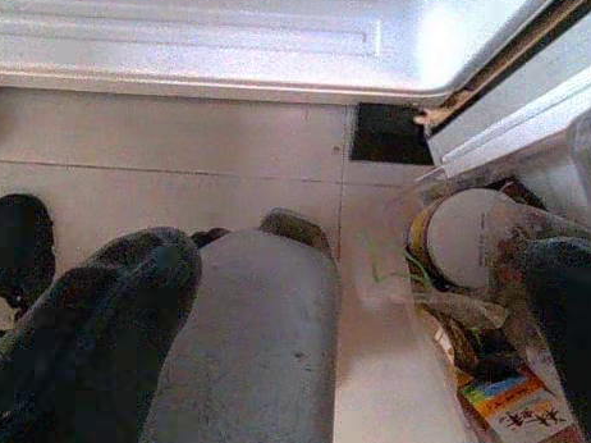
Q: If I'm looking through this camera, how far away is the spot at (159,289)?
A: 8.5 cm
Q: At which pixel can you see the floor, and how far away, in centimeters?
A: (169,156), 59.6 cm
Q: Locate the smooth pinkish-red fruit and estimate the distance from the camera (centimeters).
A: I can't find the smooth pinkish-red fruit in this picture.
